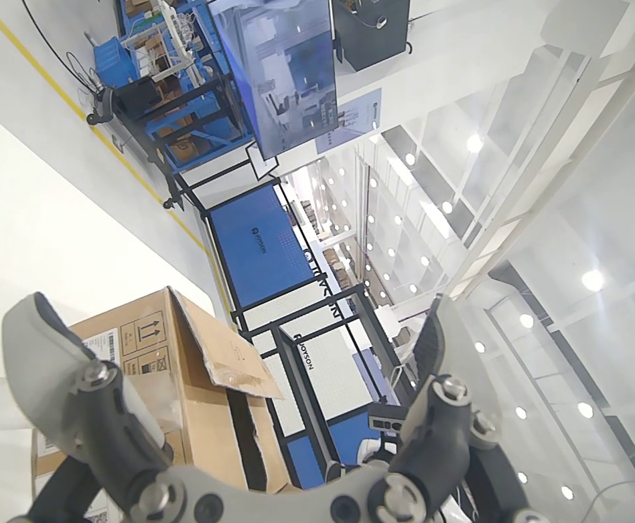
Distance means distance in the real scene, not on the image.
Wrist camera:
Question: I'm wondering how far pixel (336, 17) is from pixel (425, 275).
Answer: 4.29 m

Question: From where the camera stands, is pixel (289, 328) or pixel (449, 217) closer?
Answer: Pixel (289, 328)

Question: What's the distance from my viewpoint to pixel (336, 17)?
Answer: 3.23 m

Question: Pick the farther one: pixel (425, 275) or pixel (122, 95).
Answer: Pixel (425, 275)

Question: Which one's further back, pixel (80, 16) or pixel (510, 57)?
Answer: Pixel (510, 57)

